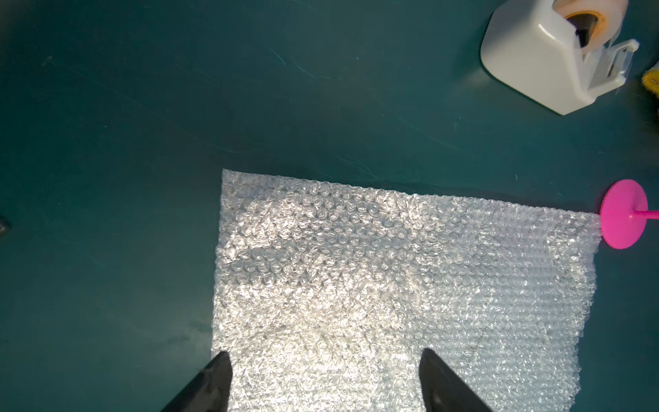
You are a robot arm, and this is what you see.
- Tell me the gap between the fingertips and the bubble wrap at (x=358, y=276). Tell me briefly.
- Measured from the fingertips, the bubble wrap at (x=358, y=276) is 0.115 meters away.
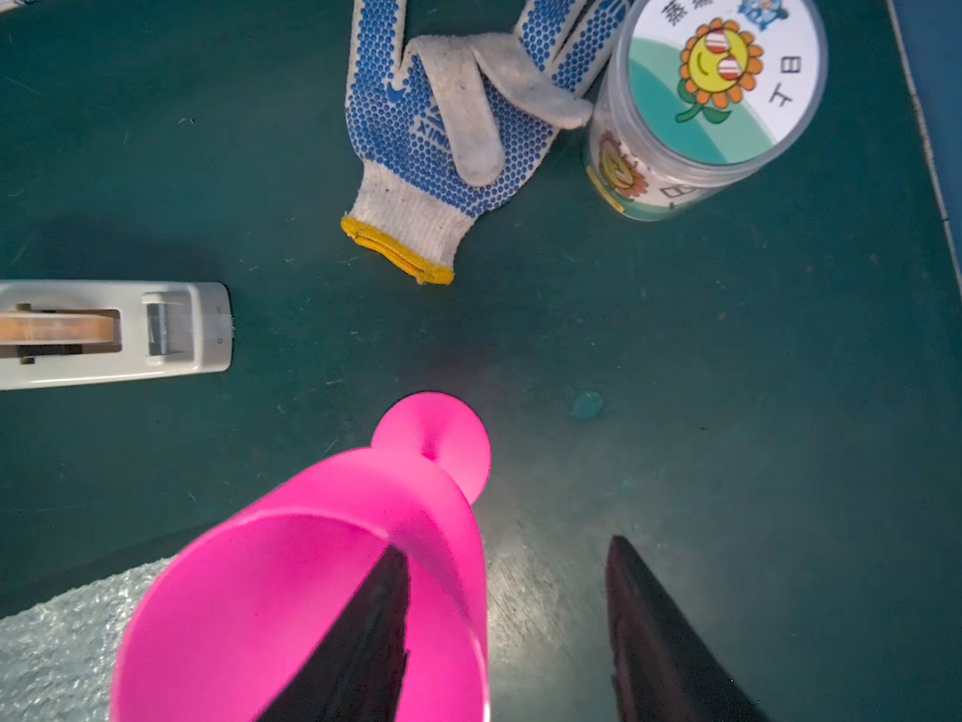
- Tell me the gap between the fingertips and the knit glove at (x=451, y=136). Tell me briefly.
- Measured from the fingertips, the knit glove at (x=451, y=136) is 0.212 meters away.
